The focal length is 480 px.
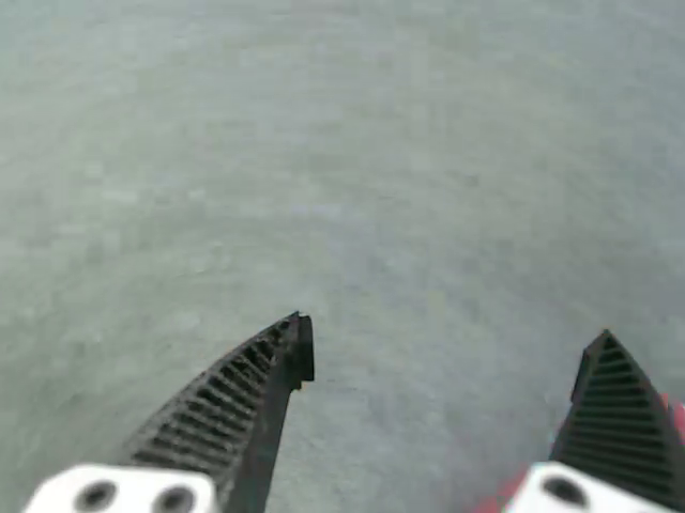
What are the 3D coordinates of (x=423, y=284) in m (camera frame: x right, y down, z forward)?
(0.054, 0.021, 0.303)

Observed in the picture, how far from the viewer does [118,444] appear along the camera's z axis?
0.960 ft

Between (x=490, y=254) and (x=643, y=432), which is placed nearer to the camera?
(x=643, y=432)

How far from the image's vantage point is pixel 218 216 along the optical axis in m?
0.307

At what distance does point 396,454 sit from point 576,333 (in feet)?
0.436

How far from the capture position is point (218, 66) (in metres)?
0.319

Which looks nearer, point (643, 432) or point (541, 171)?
point (643, 432)

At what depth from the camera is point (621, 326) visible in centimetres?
30.2

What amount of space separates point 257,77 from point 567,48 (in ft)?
0.671

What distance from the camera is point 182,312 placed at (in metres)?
0.301

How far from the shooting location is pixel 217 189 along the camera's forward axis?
309 mm

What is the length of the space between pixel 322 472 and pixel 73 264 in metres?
0.200

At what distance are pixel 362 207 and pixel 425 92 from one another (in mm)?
87

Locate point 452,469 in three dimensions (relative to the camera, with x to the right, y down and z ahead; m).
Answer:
(0.069, 0.131, 0.291)

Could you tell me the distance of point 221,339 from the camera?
0.299m

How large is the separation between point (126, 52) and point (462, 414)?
0.315 m

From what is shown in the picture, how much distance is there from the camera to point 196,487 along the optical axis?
73 mm

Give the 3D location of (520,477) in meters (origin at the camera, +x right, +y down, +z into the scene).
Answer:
(0.110, 0.135, 0.291)

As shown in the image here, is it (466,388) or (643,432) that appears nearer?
(643,432)

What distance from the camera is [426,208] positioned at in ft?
1.012

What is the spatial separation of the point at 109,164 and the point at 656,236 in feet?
1.150
